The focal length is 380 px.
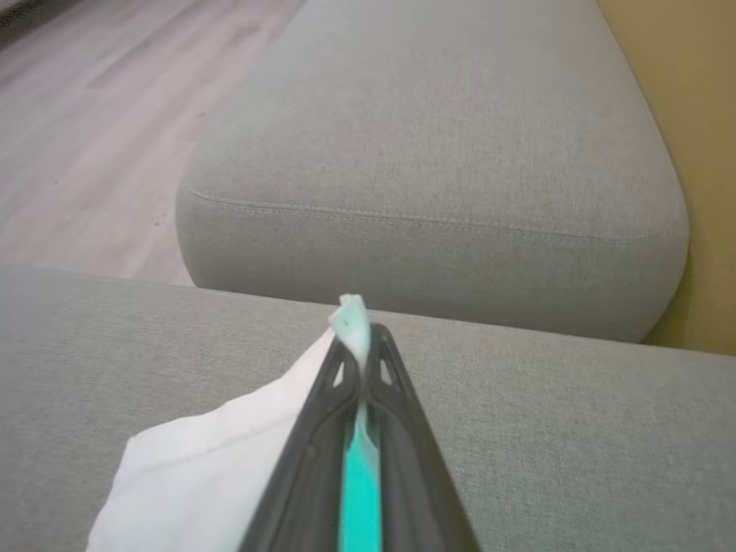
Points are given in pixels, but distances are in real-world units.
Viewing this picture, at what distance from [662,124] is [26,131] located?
189.6 centimetres

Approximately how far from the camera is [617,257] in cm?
36.1

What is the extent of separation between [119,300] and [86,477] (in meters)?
0.139

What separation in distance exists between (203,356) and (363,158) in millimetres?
264

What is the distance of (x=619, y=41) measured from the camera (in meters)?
0.593

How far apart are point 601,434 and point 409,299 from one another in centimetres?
23.4

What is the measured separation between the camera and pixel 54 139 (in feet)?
4.267

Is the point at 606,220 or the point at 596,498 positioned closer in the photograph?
the point at 596,498

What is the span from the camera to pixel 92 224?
975 mm

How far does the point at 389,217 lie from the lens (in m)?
0.383

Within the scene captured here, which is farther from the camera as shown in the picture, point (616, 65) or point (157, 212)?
point (157, 212)

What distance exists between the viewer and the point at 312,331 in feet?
0.825

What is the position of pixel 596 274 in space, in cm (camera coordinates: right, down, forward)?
(21.9, -0.2, 36.8)

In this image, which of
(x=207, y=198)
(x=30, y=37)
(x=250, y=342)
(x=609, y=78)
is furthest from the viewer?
(x=30, y=37)

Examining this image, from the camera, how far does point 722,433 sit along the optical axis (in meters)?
0.194

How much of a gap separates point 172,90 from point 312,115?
4.224ft

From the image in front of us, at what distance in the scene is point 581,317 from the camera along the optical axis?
38.5cm

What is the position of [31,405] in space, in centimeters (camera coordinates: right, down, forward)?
(-21.7, 8.3, 22.5)

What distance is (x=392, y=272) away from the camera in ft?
1.315

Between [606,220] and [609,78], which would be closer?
[606,220]

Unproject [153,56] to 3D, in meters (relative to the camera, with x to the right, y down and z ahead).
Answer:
(-0.945, -0.969, 1.684)

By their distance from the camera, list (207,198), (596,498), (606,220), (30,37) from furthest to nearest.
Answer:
(30,37), (207,198), (606,220), (596,498)

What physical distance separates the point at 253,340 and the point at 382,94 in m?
0.353
